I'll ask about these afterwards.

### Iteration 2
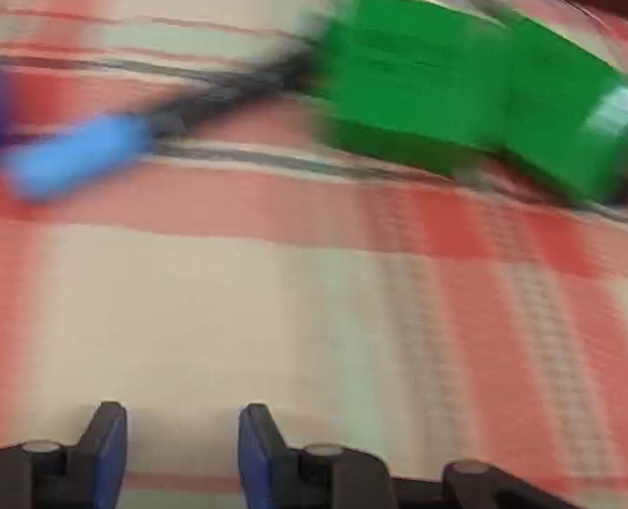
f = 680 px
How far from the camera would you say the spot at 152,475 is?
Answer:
Approximately 0.149 m.
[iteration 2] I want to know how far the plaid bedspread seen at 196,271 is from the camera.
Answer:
Approximately 0.195 m.

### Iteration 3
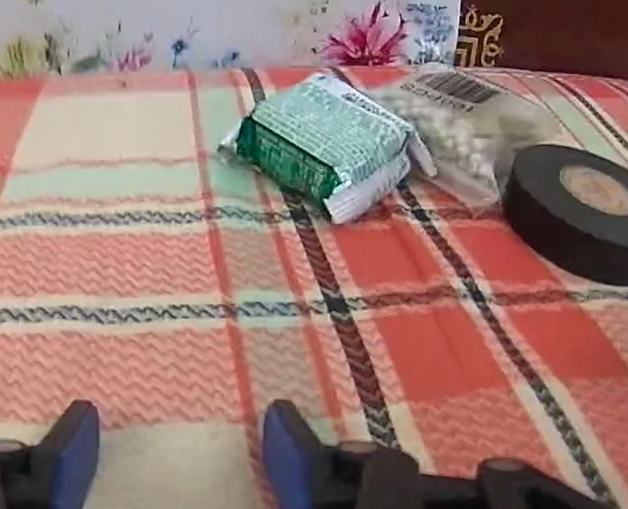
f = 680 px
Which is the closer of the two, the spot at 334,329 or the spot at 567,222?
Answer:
The spot at 334,329.
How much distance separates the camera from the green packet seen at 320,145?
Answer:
Approximately 0.240 m.

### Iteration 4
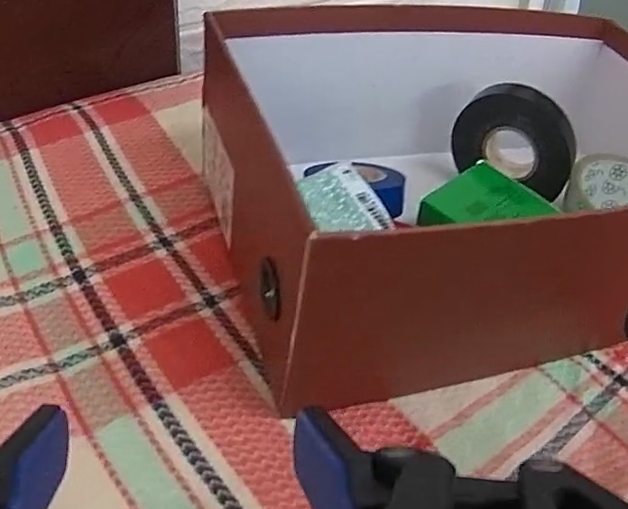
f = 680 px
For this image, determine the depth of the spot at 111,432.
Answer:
Approximately 0.263 m.
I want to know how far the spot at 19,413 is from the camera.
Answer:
Approximately 0.261 m.

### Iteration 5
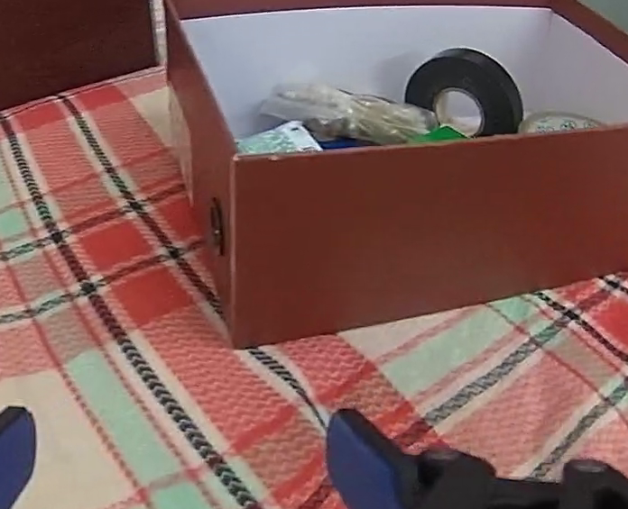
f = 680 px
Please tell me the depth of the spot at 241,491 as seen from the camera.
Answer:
Approximately 0.245 m.
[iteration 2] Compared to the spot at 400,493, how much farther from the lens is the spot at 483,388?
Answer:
Approximately 0.095 m.
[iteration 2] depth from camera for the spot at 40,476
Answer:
Approximately 0.093 m.
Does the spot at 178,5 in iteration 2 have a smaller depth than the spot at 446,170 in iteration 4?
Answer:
Yes.
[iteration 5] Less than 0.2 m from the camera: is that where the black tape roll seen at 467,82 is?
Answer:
No.
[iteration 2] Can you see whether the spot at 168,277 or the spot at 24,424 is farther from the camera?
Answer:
The spot at 168,277.
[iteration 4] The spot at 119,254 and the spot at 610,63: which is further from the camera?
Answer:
The spot at 610,63.
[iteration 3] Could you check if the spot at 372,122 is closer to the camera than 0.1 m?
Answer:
No.
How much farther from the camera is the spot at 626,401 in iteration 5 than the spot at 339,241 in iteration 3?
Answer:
0.053 m.
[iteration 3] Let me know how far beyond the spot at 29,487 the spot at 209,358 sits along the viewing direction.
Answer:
Approximately 0.090 m.
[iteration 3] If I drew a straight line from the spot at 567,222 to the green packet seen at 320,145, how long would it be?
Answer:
Approximately 0.095 m.
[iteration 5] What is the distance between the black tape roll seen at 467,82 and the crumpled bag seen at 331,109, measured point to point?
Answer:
Approximately 0.093 m.
